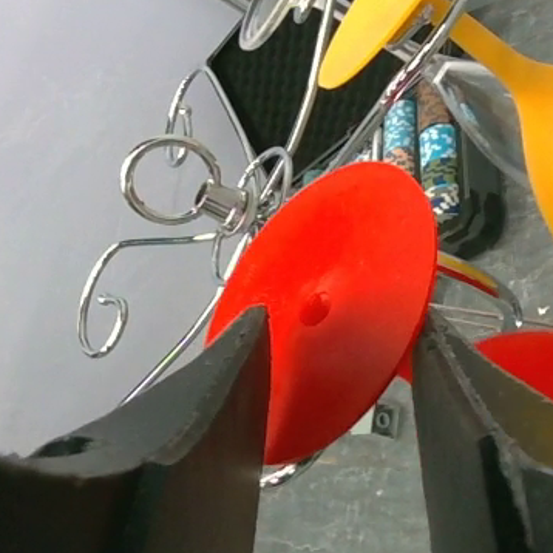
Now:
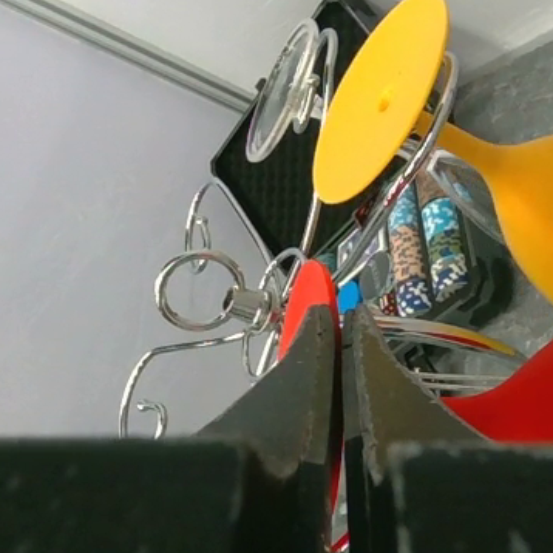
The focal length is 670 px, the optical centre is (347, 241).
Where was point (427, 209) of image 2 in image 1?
[425, 134]
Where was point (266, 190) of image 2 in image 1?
[261, 96]
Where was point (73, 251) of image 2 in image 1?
[55, 137]
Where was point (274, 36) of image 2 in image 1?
out of view
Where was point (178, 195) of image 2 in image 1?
[169, 89]
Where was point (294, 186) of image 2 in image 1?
[290, 95]
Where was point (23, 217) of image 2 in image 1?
[5, 95]
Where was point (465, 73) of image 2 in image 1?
out of view
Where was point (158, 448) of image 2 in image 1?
on the gripper
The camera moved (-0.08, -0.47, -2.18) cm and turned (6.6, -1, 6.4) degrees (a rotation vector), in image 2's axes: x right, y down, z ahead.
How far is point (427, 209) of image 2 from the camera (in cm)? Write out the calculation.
In image 1: (425, 134)
Lens distortion: small
Without the rotation = (425, 134) rotated by (-6.6, 1, -6.4) degrees = (428, 203)
Disparity in y = 203 - 209 = -6 px, too small to triangulate
Depth by eye: about 67.4 cm
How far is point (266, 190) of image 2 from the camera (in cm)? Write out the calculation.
In image 1: (261, 96)
Lens distortion: small
Without the rotation = (261, 96) rotated by (-6.6, 1, -6.4) degrees = (263, 185)
Disparity in y = 185 - 190 = -5 px, too small to triangulate
Depth by eye: about 91.0 cm
